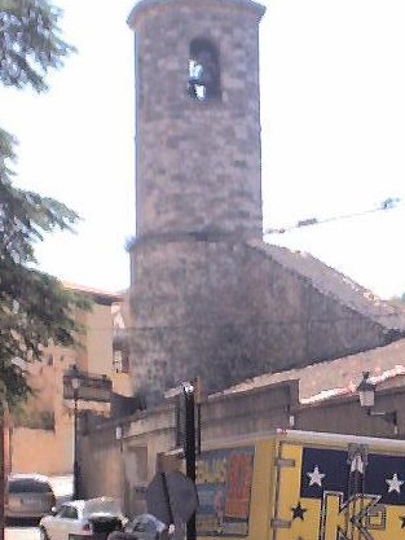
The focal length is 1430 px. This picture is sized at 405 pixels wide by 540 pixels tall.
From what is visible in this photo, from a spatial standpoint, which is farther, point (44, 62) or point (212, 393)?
point (212, 393)

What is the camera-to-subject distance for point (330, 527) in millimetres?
17402

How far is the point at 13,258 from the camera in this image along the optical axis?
67.5 feet

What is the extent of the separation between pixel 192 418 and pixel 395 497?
2968mm

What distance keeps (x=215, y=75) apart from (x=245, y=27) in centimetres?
192

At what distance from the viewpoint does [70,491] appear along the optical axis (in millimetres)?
50304

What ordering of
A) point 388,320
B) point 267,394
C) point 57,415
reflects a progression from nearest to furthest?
point 267,394
point 388,320
point 57,415

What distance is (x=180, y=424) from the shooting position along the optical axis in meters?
24.8

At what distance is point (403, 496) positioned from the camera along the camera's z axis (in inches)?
708

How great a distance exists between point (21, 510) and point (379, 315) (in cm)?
1220

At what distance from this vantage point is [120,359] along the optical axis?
66332 millimetres

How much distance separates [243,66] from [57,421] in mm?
19103

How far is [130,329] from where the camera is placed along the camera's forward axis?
48585 mm

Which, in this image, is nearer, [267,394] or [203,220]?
[267,394]

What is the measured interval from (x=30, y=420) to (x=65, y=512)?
13133 millimetres

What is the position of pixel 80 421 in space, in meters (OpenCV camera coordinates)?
(-4.14, 5.16, 48.82)

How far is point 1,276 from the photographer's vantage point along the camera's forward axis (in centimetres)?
2026

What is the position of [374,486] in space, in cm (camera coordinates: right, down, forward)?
(215, 269, 1781)

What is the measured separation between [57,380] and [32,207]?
40222 millimetres

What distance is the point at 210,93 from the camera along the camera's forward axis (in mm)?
48666

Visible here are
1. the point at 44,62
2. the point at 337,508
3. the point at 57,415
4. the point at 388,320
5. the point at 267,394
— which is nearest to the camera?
the point at 337,508

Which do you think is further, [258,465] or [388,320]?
[388,320]

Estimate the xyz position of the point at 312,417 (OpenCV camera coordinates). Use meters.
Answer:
(2.36, 3.16, 30.63)
